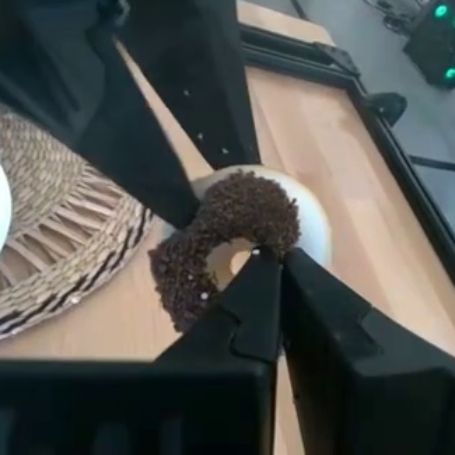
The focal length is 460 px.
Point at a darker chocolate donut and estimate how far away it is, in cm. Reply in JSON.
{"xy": [248, 210], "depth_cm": 11.3}
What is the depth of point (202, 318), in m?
0.071
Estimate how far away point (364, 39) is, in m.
3.485
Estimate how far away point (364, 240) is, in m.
0.464
